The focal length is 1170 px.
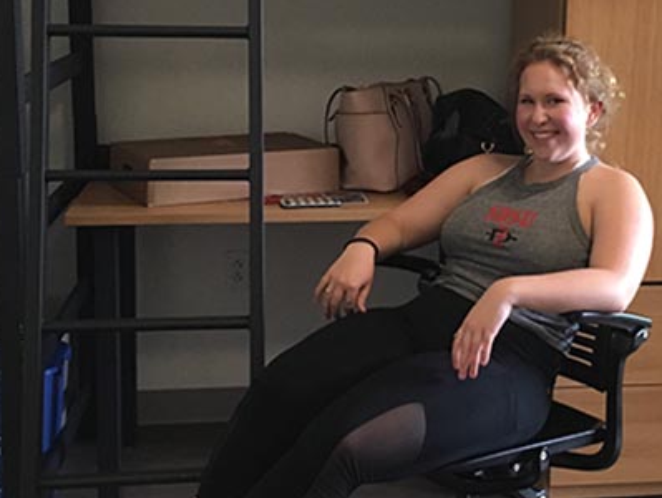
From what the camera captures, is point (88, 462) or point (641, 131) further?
point (88, 462)

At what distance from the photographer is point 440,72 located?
3.38 metres

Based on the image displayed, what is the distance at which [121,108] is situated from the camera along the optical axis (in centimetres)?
334

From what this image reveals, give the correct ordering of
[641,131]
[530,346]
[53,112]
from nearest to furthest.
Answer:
[530,346] → [641,131] → [53,112]

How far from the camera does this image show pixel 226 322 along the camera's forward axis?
7.73 feet

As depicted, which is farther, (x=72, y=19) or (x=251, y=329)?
(x=72, y=19)

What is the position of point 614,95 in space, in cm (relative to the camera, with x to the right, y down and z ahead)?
(61, -33, 245)

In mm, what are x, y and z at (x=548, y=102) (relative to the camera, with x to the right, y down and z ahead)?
(441, -298, 2333)

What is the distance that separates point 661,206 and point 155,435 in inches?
63.5

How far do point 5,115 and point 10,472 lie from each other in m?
0.77

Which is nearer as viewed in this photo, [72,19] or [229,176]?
[229,176]

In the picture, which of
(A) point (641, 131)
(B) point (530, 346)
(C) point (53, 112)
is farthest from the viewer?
(C) point (53, 112)

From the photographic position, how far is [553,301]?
85.1 inches

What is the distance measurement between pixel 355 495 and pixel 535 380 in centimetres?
100

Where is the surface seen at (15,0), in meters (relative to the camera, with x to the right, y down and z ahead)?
(-0.62, -0.49, 2.36)

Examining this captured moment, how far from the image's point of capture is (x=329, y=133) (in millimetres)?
3323

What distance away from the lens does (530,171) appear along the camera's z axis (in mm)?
2471

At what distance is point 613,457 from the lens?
89.6 inches

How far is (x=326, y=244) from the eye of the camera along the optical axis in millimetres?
3485

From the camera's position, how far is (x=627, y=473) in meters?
3.00

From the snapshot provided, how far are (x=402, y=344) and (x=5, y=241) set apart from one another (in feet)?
2.78

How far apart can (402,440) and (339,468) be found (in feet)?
0.40

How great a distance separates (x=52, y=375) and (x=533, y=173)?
129cm
